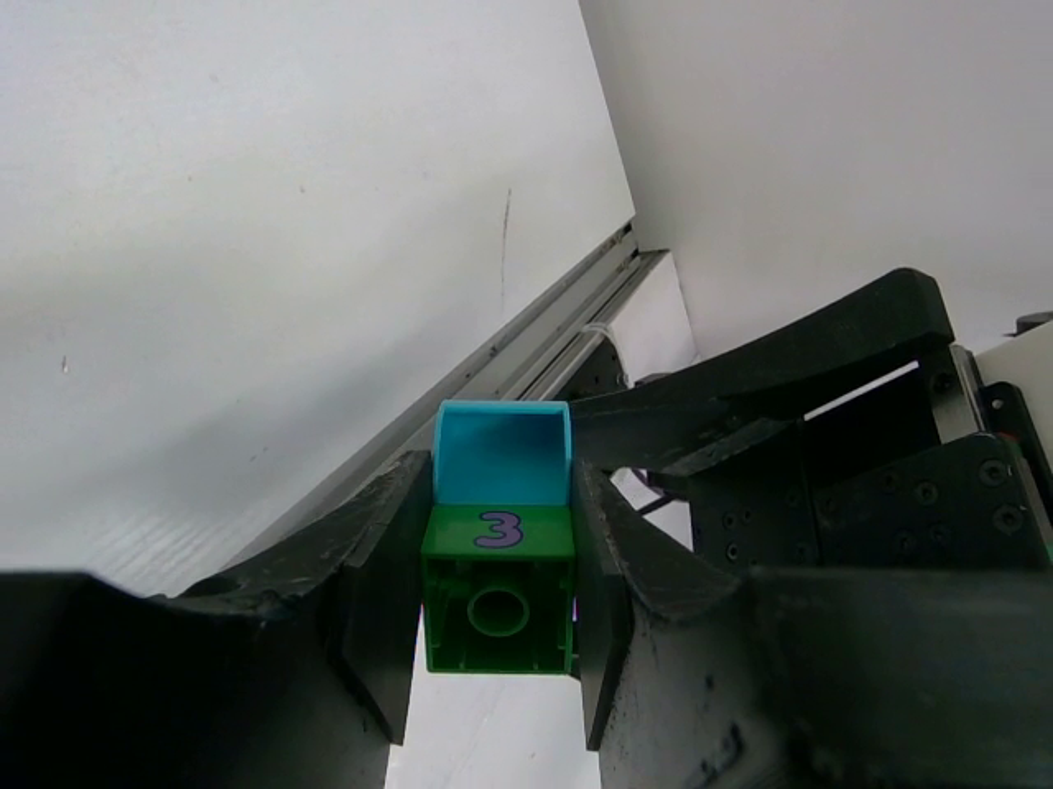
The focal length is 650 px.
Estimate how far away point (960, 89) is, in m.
0.53
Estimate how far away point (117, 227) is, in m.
0.26
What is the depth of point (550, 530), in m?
0.14
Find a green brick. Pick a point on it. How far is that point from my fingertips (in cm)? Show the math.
Where the fingertips would meet: at (500, 472), depth ≈ 14.9 cm
Green brick: at (499, 562), depth ≈ 13.1 cm
Forward = object depth - fingertip depth = 13.1 - 14.9 = -1.8 cm
Right of the fingertips ≈ 0.1 cm
Down from the fingertips ≈ 1.6 cm
Total distance = sqrt(forward^2 + right^2 + down^2) = sqrt((-1.8)^2 + 0.1^2 + 1.6^2) = 2.4 cm
